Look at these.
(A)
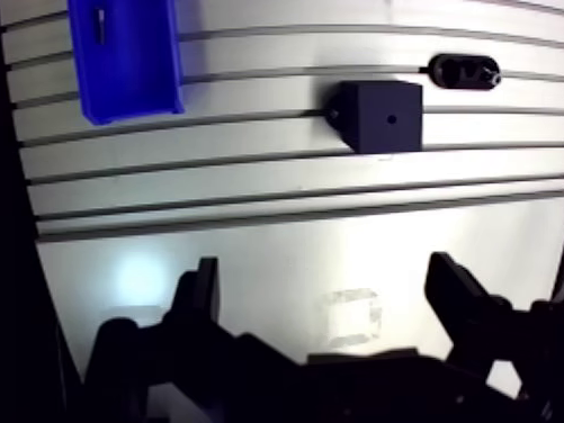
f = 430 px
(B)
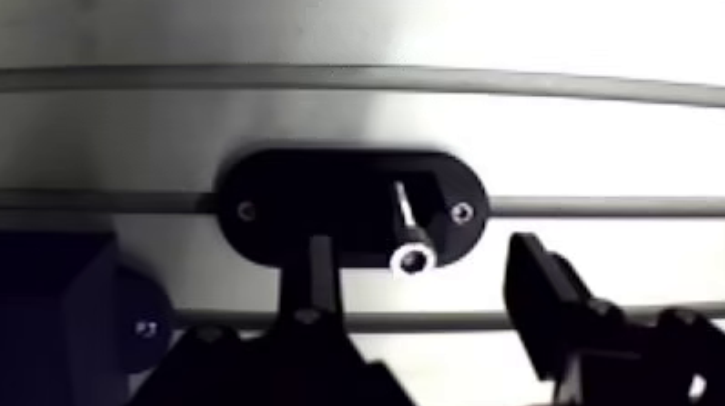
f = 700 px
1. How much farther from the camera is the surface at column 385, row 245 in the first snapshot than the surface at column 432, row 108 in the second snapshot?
29.4 cm
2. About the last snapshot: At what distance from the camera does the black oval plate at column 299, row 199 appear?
around 25.6 cm
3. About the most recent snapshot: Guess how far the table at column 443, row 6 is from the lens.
around 26.0 cm
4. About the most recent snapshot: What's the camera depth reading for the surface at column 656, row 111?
around 27.7 cm
